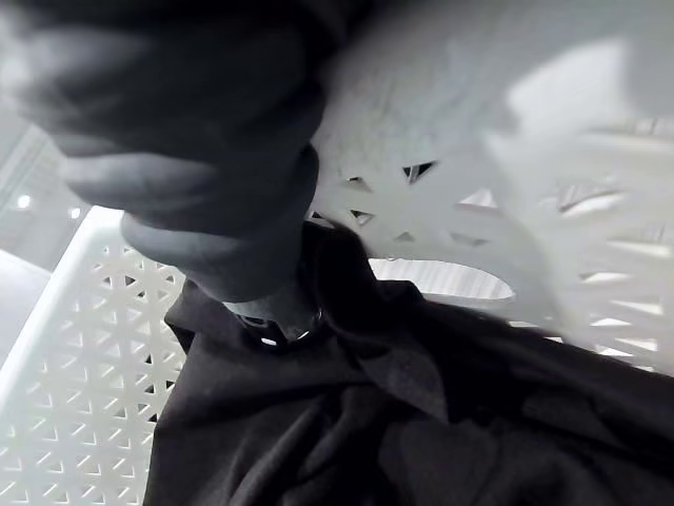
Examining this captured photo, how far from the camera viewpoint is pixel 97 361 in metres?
0.147

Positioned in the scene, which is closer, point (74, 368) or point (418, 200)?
point (418, 200)

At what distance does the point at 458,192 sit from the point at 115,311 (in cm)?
15.5

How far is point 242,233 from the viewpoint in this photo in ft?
0.205

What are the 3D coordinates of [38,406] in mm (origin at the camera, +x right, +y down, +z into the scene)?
(-127, 62, 137)

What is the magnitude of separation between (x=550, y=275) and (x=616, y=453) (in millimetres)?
46

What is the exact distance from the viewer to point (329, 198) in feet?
0.243

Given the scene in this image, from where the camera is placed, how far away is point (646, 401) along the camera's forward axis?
0.222ft

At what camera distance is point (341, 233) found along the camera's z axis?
83 mm

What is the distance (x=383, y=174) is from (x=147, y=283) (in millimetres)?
134

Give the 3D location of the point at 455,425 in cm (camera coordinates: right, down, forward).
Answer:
(3.3, 4.1, 8.2)

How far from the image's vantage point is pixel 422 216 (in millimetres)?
68

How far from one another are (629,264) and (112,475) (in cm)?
22.1

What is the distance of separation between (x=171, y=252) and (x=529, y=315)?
0.274ft

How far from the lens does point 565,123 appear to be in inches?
1.72

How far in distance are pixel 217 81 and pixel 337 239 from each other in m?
0.047

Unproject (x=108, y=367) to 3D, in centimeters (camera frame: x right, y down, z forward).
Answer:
(-10.5, 4.9, 15.1)

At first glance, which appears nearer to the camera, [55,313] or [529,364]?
[529,364]

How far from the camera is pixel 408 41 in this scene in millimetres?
43

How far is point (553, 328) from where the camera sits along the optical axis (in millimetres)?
78

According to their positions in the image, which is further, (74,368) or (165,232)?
(74,368)
